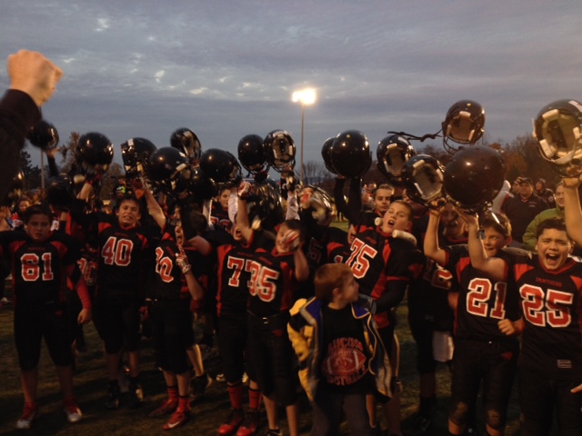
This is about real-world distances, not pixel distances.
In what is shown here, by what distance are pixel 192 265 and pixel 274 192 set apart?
1.19 meters

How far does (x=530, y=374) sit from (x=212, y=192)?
3.57 metres

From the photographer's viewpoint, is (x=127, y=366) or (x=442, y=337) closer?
(x=442, y=337)

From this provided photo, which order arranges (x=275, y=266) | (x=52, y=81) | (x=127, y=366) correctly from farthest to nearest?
(x=127, y=366), (x=275, y=266), (x=52, y=81)

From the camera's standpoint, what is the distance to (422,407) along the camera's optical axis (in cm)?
480

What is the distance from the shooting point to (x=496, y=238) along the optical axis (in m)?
3.96

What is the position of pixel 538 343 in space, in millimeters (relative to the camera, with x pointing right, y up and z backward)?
(1791, -910, -3580)

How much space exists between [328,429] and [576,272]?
6.90 feet

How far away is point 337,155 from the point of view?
17.2ft

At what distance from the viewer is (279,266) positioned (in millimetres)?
4574

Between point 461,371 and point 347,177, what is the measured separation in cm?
242

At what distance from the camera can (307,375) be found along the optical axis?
11.7ft

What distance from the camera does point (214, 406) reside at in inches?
214

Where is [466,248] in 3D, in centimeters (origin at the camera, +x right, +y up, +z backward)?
(149, -26, -420)

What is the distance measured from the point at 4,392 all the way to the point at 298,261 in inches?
160

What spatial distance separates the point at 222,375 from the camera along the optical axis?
6188 mm

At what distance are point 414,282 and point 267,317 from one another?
148 centimetres

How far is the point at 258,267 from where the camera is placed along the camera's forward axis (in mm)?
4637

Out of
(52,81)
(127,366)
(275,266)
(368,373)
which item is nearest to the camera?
(52,81)

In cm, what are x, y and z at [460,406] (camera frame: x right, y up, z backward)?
(135, -150, -394)

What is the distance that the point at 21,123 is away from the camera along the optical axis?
132 cm

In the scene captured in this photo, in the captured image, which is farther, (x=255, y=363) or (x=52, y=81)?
(x=255, y=363)

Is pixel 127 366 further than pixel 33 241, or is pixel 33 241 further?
pixel 127 366
